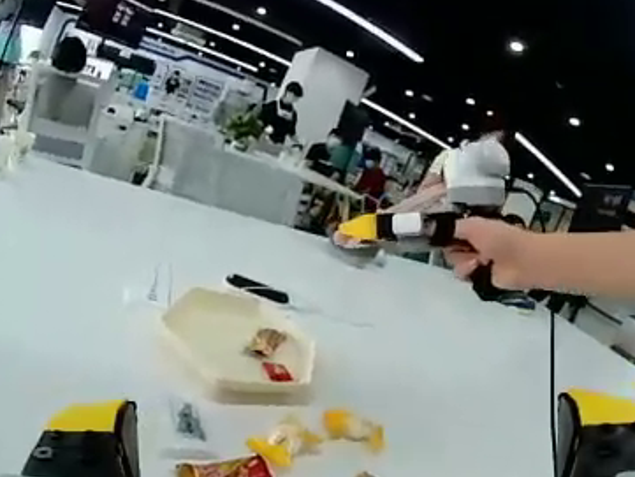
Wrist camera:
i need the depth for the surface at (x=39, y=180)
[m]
0.698m, roughly.
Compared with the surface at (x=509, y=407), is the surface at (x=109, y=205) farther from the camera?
yes
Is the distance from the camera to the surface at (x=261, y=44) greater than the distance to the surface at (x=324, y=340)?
yes
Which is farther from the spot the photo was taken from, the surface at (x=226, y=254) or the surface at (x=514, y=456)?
the surface at (x=226, y=254)
